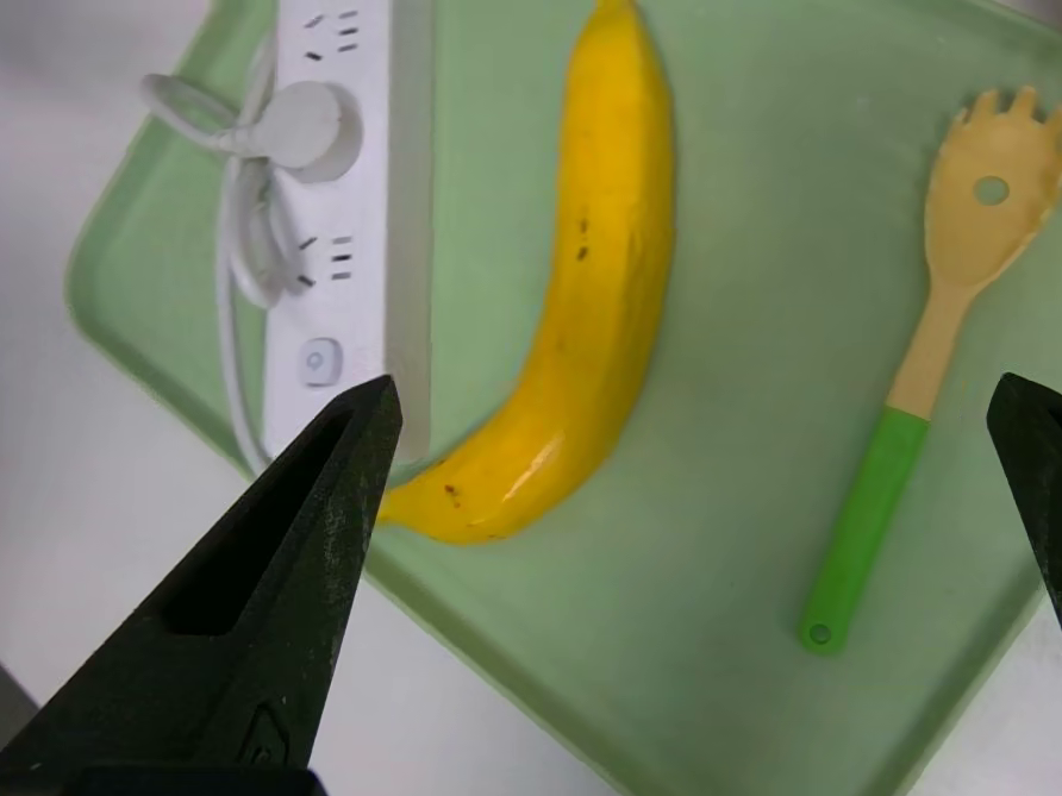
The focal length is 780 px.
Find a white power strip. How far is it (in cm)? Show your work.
Pixel: (347, 323)
Opposite edges: (292, 229), (430, 230)
Size in the image = sqrt((430 - 292)^2 + (230 - 229)^2) = 138 px
Actual size: about 4.7 cm
Depth = focal length * actual size / size in the image = 780 * 4.7 / 138 = 26.6 cm
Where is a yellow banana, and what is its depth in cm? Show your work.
Pixel: (542, 444)
Opposite edges: (471, 542), (665, 81)
Size in the image = sqrt((665 - 471)^2 + (542 - 81)^2) = 500 px
Actual size: about 16.1 cm
Depth = focal length * actual size / size in the image = 780 * 16.1 / 500 = 25.1 cm
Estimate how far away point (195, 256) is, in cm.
32.1
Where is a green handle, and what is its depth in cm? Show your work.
Pixel: (891, 456)
Opposite edges: (812, 651), (907, 413)
Size in the image = sqrt((907 - 812)^2 + (651 - 413)^2) = 256 px
Actual size: about 7.6 cm
Depth = focal length * actual size / size in the image = 780 * 7.6 / 256 = 23.2 cm
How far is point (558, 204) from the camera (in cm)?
24.1
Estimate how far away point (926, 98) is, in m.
0.247
